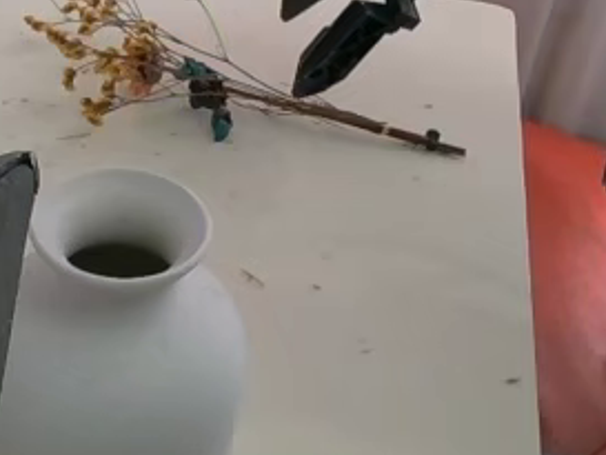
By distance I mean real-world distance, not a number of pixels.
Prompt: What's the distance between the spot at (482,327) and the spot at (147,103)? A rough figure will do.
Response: Measured point to point, the spot at (482,327) and the spot at (147,103) are 23 cm apart.

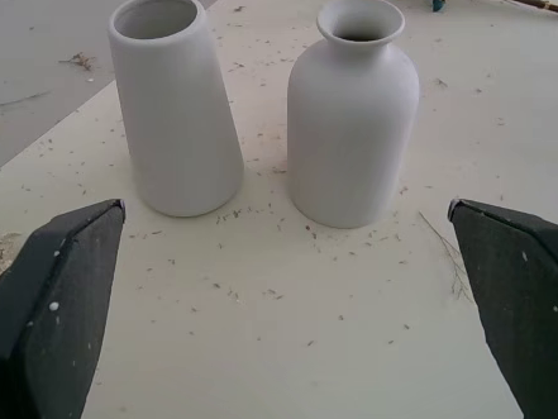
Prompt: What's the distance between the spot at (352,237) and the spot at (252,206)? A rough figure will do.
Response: Measured point to point, the spot at (352,237) and the spot at (252,206) are 7 cm apart.

